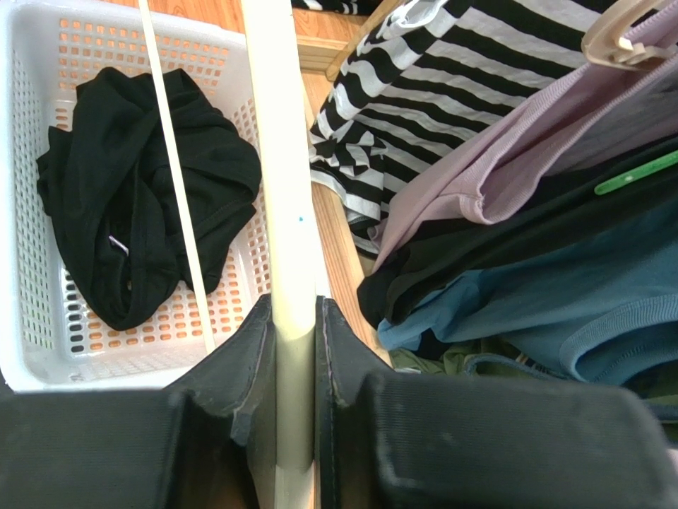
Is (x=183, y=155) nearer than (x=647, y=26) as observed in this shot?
No

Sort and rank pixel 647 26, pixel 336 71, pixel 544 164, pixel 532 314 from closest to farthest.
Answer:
pixel 647 26
pixel 544 164
pixel 532 314
pixel 336 71

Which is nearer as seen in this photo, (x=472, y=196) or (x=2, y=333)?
(x=2, y=333)

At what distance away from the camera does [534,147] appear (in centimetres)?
34.6

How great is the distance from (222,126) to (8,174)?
20.8 cm

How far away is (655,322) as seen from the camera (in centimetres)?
29.3

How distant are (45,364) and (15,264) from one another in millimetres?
78

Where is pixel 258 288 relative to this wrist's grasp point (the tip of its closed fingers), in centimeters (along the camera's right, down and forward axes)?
(-7.2, 2.0, 33.9)

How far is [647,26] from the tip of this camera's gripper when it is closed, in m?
0.246

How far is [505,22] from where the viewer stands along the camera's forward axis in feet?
1.229

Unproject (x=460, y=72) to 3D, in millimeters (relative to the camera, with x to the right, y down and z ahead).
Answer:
(115, -174, 447)

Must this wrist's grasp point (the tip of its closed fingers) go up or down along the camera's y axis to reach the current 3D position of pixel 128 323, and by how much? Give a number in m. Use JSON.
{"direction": "down", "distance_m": 0.047}

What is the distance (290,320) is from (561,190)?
0.279m

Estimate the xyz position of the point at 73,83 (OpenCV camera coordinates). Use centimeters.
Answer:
(-27.3, -17.6, 44.0)

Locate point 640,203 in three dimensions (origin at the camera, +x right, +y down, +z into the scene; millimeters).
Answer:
(173, -29, 279)

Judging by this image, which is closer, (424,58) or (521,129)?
(521,129)

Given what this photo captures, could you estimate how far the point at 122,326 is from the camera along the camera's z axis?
0.397 meters

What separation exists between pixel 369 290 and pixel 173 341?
21.3 centimetres

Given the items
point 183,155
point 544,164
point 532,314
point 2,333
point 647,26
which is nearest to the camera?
point 647,26

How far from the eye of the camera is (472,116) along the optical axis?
1.731 ft

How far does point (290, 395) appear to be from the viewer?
0.109 meters

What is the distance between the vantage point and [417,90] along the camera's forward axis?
0.472 meters

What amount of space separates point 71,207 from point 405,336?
347 mm

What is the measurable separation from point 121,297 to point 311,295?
0.349 metres

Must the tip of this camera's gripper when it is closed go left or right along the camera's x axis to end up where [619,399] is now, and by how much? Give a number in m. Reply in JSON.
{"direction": "right", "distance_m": 0.036}

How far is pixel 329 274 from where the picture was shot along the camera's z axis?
551 millimetres

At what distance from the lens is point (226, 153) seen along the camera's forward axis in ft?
1.461
